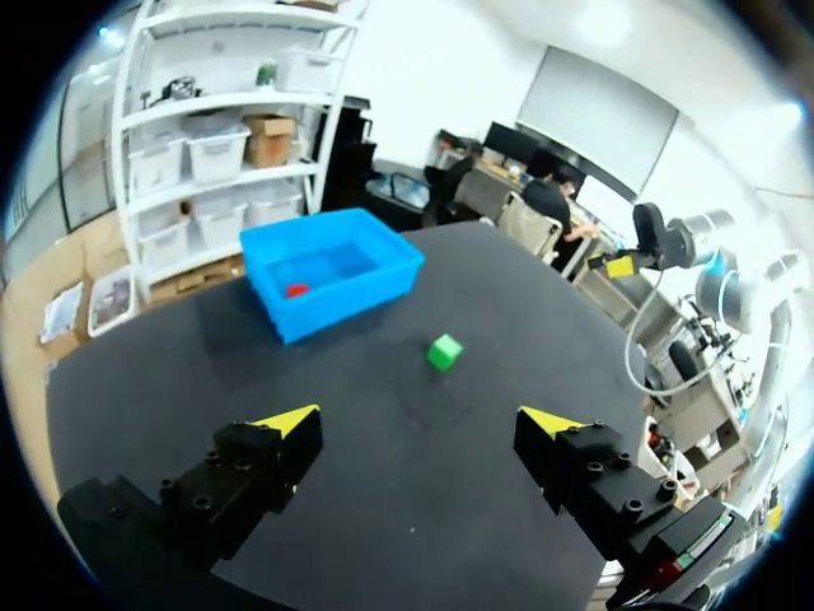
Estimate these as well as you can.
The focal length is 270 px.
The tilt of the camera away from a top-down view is 50 degrees.
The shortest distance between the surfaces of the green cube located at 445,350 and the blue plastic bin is 9.4 centimetres.
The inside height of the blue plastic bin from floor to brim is 6.8 centimetres.
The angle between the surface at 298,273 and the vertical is 87 degrees.
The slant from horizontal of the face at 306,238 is 86 degrees.
